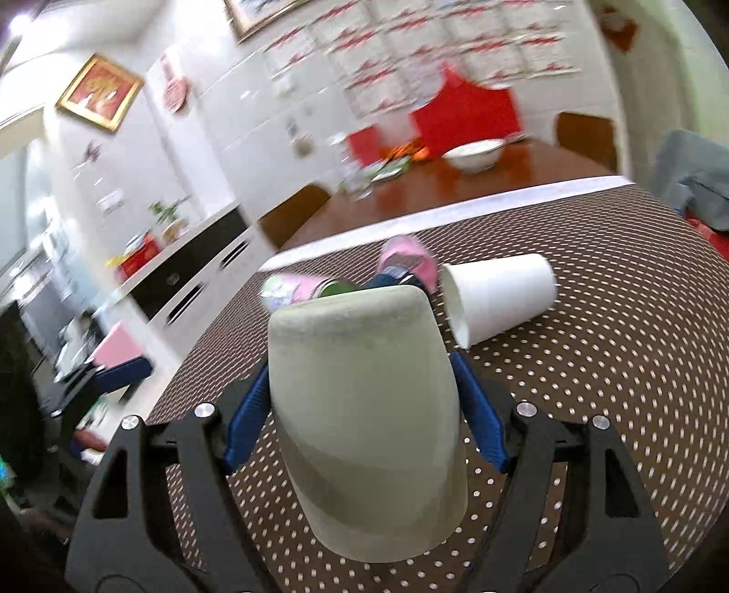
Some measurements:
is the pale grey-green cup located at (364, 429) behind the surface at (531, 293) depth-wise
No

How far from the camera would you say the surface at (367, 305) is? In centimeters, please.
8.8 cm

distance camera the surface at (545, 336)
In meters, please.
0.201 m

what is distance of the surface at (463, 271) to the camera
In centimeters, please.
20.7 cm

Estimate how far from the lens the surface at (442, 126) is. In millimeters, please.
926 mm

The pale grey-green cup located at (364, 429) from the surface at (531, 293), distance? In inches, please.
7.1 in

